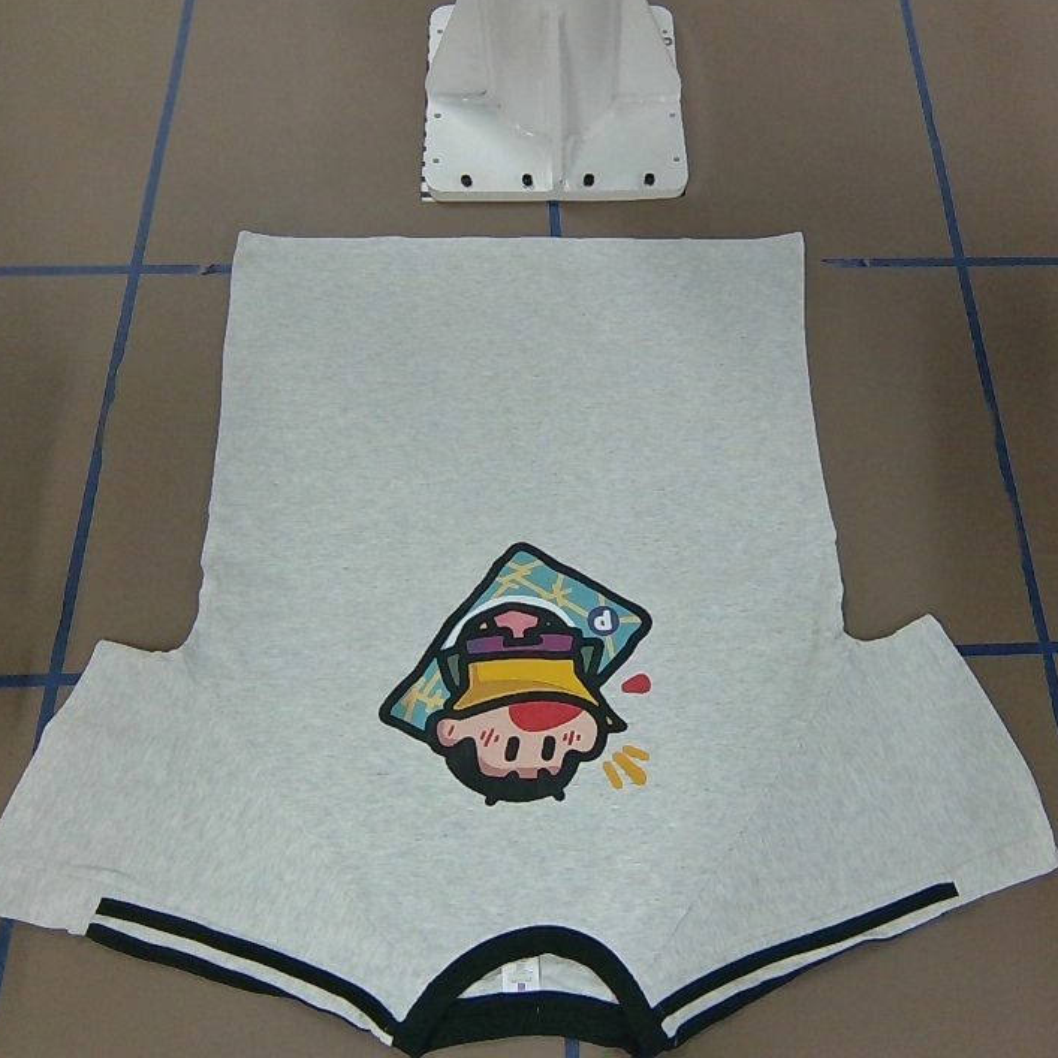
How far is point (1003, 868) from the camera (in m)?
0.777
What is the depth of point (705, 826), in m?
0.781
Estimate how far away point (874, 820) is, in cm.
78.9
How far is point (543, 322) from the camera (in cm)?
96.4
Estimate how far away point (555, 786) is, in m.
0.789
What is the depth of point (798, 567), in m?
0.873
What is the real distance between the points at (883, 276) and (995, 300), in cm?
11.2
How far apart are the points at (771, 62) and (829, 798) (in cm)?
78.9
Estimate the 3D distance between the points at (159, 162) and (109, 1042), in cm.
79.0
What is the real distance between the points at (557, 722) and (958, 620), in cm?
34.3
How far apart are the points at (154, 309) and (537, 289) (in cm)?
35.6
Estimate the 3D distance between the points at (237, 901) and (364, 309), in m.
0.522
